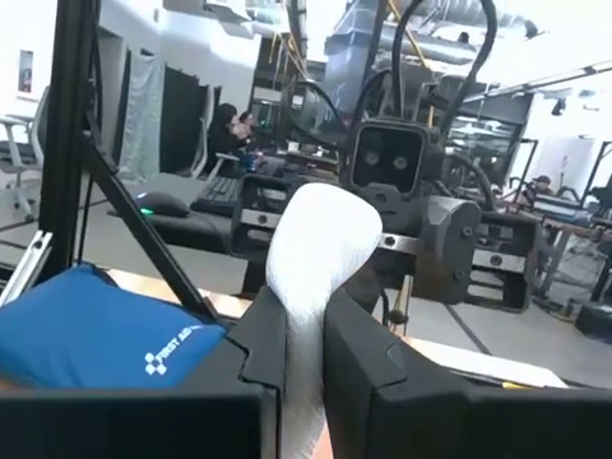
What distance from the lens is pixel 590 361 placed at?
3.127 metres

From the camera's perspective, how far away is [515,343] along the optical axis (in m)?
3.093

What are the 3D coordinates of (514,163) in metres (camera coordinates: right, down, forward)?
(2.266, -0.721, 4.765)

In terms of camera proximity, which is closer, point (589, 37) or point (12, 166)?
point (12, 166)

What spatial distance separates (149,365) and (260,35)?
4781mm

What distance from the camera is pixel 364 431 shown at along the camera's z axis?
0.068 metres

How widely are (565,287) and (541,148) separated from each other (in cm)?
148.4

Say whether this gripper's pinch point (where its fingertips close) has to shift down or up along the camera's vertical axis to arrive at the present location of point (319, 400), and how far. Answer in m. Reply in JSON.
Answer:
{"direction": "down", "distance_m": 0.018}

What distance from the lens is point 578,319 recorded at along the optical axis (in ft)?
12.474

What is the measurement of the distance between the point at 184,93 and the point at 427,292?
4.952m

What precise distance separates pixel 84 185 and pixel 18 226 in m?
3.061

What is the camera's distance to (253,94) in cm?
463.9

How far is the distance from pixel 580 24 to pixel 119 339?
5242 mm

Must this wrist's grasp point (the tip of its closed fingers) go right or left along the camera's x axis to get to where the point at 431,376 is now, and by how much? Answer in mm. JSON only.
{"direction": "right", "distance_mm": 19}

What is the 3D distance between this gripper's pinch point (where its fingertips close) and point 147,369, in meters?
0.300

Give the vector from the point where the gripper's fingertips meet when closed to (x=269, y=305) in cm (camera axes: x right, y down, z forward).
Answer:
(-0.8, -0.2, -1.8)

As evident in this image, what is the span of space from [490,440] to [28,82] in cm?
494.7

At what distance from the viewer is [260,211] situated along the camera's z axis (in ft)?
0.922

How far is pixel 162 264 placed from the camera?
19.00 inches

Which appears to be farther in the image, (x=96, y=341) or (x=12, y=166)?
(x=12, y=166)

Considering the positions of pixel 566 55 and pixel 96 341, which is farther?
pixel 566 55

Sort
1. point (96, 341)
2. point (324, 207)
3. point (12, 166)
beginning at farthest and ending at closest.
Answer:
point (12, 166)
point (96, 341)
point (324, 207)

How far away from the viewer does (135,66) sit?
4569 mm

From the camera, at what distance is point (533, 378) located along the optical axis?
63.7cm

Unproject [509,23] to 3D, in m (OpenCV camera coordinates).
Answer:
(2.050, -2.096, 4.403)

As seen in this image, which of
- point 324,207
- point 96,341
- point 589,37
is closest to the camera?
point 324,207

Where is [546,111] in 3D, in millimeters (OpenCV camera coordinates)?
(2522, -1249, 4621)
